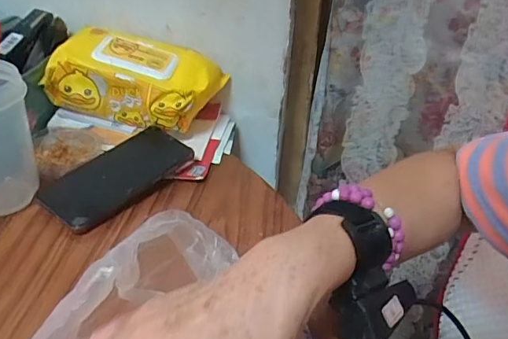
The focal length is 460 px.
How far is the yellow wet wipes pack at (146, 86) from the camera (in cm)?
58.8
